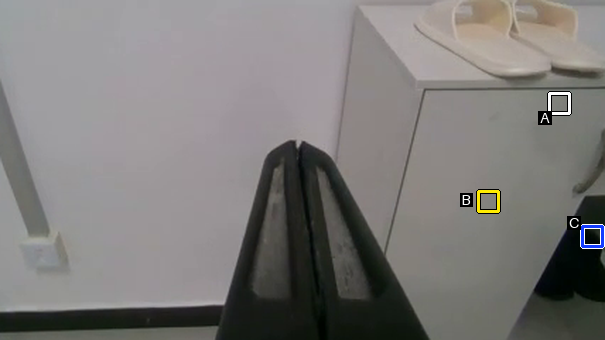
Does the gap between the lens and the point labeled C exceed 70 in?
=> no
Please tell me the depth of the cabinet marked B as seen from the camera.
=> 26.0 in
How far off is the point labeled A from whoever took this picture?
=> 23.0 in
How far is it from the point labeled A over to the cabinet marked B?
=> 6.1 in
